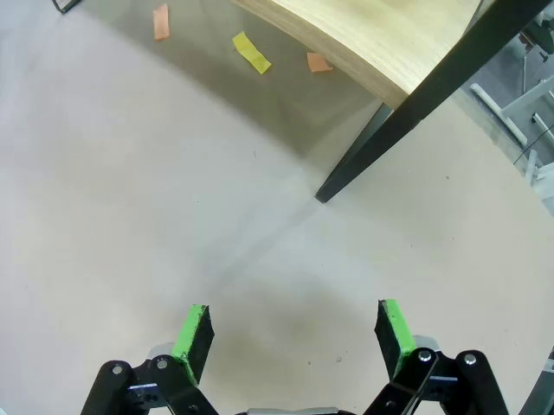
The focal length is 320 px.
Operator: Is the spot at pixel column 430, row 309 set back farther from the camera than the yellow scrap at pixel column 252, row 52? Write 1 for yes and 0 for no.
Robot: 0
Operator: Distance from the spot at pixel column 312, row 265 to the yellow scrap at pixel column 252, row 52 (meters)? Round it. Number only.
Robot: 0.21
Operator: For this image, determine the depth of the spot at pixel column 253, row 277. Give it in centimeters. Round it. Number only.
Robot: 25
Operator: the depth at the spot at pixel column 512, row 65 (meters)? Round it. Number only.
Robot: 1.13
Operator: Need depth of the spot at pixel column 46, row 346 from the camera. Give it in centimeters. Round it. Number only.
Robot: 24
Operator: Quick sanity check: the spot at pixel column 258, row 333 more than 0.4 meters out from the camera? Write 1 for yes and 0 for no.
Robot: 0
